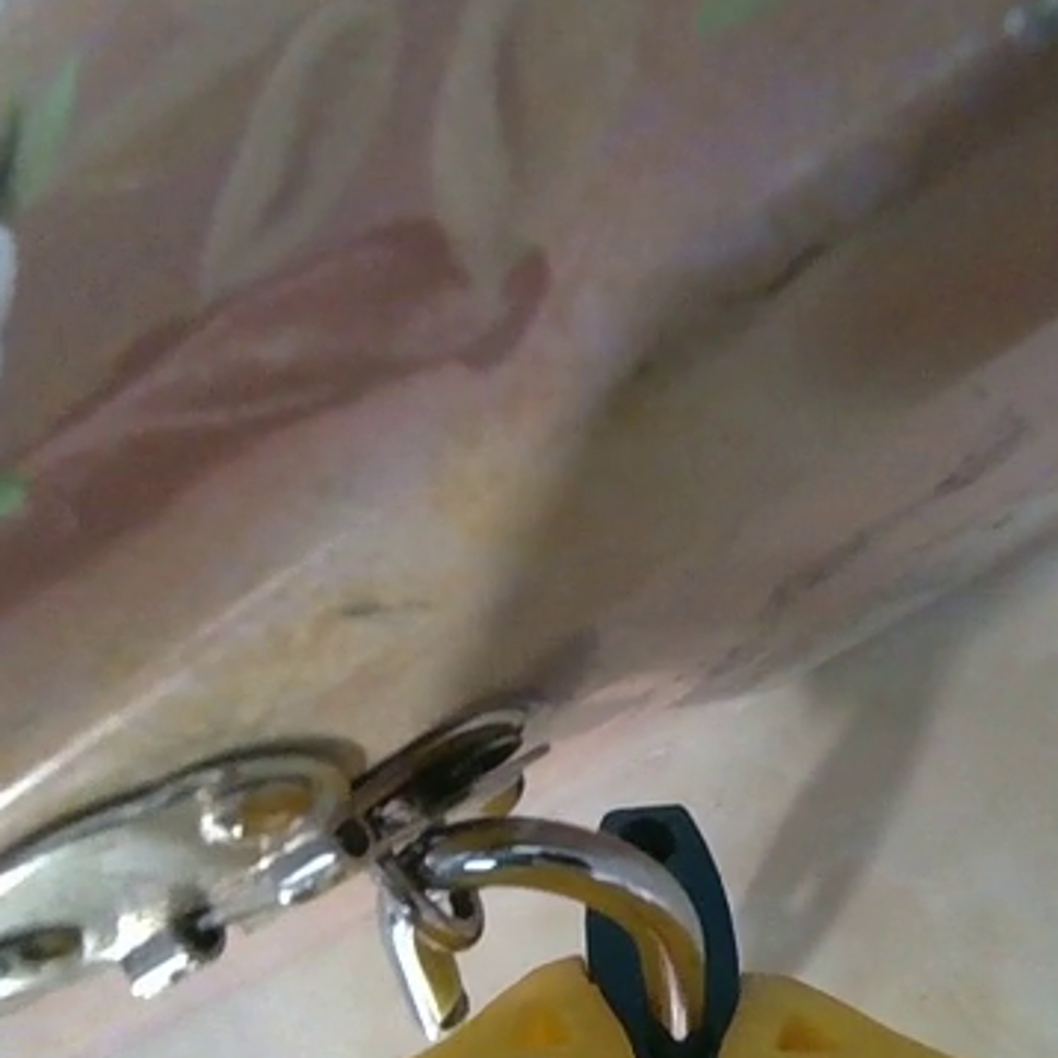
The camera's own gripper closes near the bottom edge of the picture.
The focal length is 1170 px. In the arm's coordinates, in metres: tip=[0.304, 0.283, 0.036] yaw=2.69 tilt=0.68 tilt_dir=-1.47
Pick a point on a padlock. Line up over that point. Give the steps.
Padlock: at (657, 905)
Spot straight below the gripper: (761, 980)
Error right in the image ≈ 0.006 m, after correcting for the viewing angle (in raw pixels, the point is left of the landing spot)
Error up in the image ≈ 0.014 m
Image right, in the arm's axes = (cos(yaw), sin(yaw)) = (cos(2.69), sin(2.69)) = (-0.900, 0.436)
Image up, in the arm's axes = (-sin(yaw), cos(yaw)) = (-0.436, -0.900)
Move = error right × image right + error up × image up = 0.006 × (-0.900, 0.436) + 0.014 × (-0.436, -0.900) = (-0.012, -0.010) m
Target = tip + move = (0.304, 0.283) + (-0.012, -0.010) = (0.292, 0.273) m
Length of the move = √((-0.012)² + (-0.010)²) = 0.016 m
Already lined up (within 0.02 m)? 0.016 < 0.02, so yes
